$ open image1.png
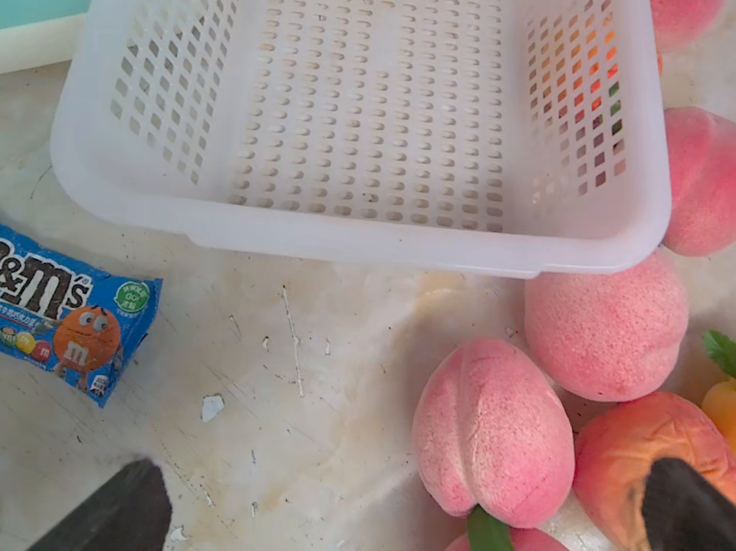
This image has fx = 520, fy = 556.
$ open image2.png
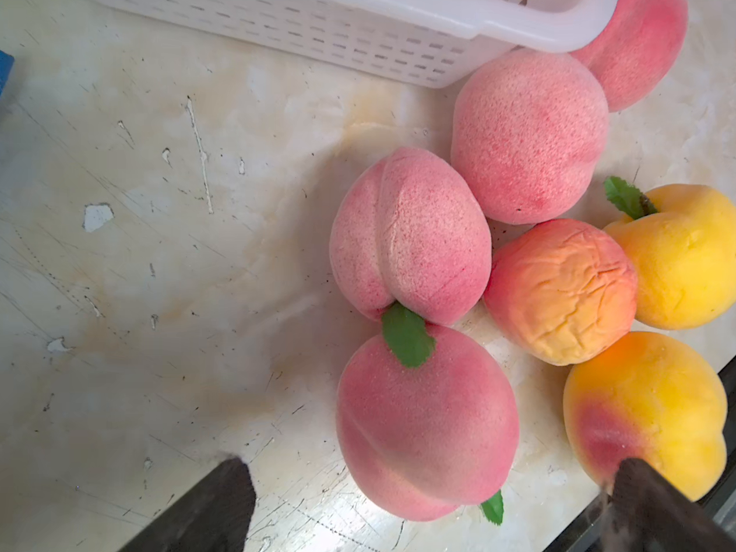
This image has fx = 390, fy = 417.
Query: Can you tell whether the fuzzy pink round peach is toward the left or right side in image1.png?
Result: right
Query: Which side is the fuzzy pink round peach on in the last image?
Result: right
